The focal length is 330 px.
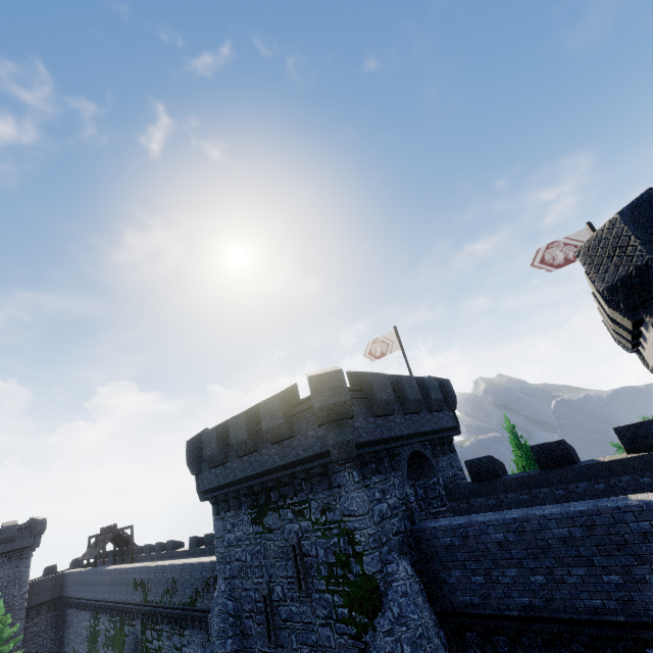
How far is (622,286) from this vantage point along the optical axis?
712 centimetres

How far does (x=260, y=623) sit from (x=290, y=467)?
668 cm

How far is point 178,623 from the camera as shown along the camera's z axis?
75.2 ft

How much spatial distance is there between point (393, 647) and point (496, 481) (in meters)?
7.52

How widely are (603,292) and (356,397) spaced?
8436 millimetres

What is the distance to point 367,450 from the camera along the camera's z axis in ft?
40.5

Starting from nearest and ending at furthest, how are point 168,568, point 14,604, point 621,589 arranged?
1. point 621,589
2. point 168,568
3. point 14,604

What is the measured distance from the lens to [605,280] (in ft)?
24.3

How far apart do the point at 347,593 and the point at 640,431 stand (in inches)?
468

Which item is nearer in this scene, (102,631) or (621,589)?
(621,589)

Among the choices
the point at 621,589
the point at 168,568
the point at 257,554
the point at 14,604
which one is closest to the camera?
the point at 621,589

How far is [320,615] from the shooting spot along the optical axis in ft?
37.8

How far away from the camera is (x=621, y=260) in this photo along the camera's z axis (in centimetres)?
697

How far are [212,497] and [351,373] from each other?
9.83 meters

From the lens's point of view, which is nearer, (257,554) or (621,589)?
(621,589)

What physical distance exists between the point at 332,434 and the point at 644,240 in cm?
983

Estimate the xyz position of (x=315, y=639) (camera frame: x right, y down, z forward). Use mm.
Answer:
(-378, 11037, 11523)

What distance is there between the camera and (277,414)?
13234mm

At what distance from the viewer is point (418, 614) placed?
32.9ft

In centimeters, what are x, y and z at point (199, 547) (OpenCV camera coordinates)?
(-1154, 2007, 2967)

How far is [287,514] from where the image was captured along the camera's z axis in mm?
13383

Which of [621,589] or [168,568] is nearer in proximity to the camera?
[621,589]

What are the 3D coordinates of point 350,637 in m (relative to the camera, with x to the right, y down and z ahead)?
(0.78, 10.12, 10.63)
